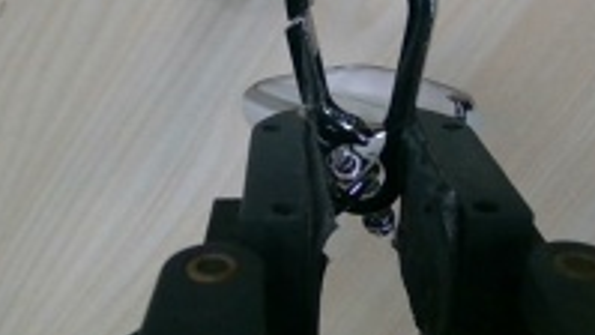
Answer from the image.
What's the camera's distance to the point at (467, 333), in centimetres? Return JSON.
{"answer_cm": 7.6}

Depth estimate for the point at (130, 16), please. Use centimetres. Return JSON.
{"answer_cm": 30.6}

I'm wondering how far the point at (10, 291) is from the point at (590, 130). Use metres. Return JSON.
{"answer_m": 0.283}

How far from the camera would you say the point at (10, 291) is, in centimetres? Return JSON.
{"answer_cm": 32.9}

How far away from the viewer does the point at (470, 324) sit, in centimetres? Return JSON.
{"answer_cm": 7.6}

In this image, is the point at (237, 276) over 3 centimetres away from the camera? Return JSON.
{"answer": true}

